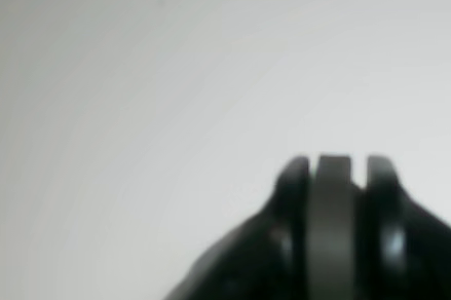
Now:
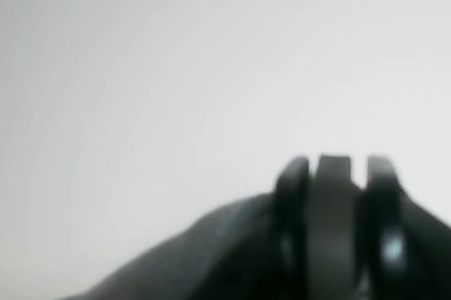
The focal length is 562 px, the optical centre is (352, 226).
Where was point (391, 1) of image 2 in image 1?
out of view
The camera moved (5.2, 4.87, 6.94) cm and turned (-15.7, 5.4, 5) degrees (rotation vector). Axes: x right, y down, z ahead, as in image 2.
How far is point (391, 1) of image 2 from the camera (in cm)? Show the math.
Same point in image 1: out of view, so can't triangulate
Depth ≈ 51.4 cm
